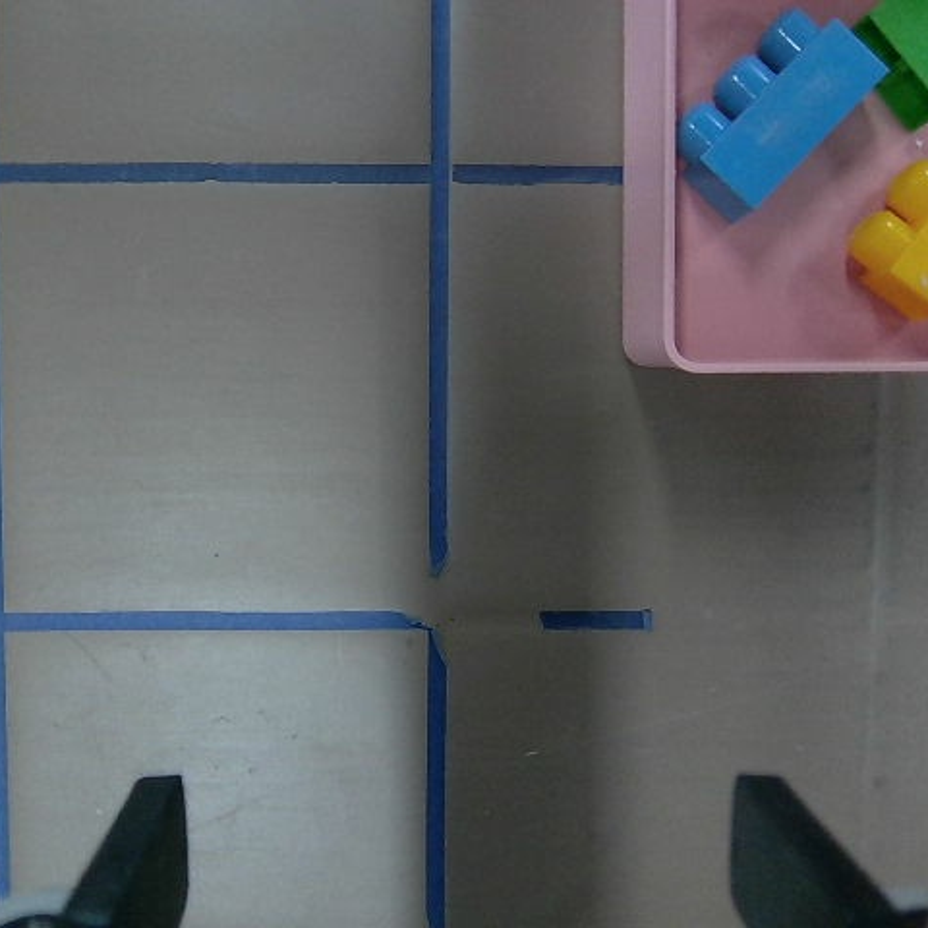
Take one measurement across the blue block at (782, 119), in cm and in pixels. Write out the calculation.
Actual span ≈ 5.6 cm
Edge pixels: (731, 69), (813, 149)
Span in the image = √((813 - 731)² + (149 - 69)²) = 115 px
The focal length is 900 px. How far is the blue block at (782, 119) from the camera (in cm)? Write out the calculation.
Distance = focal length · actual span / span in the image = 900 · 5.6 / 115 = 43.8 cm
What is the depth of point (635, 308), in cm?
44.4
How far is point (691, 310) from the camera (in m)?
0.48
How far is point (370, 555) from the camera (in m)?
0.49
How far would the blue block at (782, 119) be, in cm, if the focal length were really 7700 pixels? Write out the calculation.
Distance = focal length · actual span / span in the image = 7700 · 5.6 / 115 = 375.0 cm
